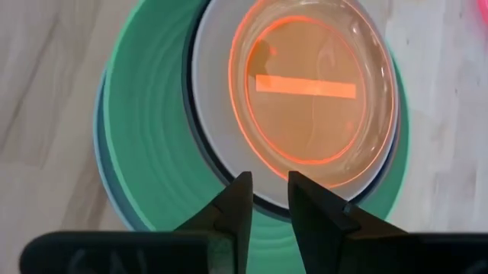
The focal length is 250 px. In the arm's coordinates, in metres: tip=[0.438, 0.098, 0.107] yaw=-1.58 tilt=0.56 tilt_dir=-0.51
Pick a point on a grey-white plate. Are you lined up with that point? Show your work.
Grey-white plate: pixel (214, 100)
Where the gripper would land: (221, 174)
Gap right in the image ≈ -0.017 m
Gap up in the image ≈ 0.048 m
Image right, in the arm's axes = (cos(yaw), sin(yaw)) = (cos(-1.58), sin(-1.58)) = (-0.009, -1.000)
Image up, in the arm's axes = (-sin(yaw), cos(yaw)) = (1.000, -0.009)
Move = gap right · image right + gap up · image up = -0.017 · (-0.009, -1.000) + 0.048 · (1.000, -0.009) = (0.048, 0.017) m
New position = tip + move = (0.438, 0.098) + (0.048, 0.017) = (0.486, 0.115) m
Distance to move = √(0.048² + 0.017²) = 0.051 m
Lined up (within 0.02 m)? 0.051 ≥ 0.02, so no
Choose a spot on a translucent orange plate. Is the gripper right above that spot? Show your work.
Translucent orange plate: pixel (313, 91)
Where the gripper would land: (221, 174)
Gap right in the image ≈ 0.064 m
Gap up in the image ≈ 0.068 m
Image right, in the arm's axes = (cos(yaw), sin(yaw)) = (cos(-1.58), sin(-1.58)) = (-0.009, -1.000)
Image up, in the arm's axes = (-sin(yaw), cos(yaw)) = (1.000, -0.009)
Move = gap right · image right + gap up · image up = 0.064 · (-0.009, -1.000) + 0.068 · (1.000, -0.009) = (0.067, -0.065) m
New position = tip + move = (0.438, 0.098) + (0.067, -0.065) = (0.505, 0.033) m
Distance to move = √(0.067² + (-0.065)²) = 0.093 m
Lined up (within 0.02 m)? 0.093 ≥ 0.02, so no
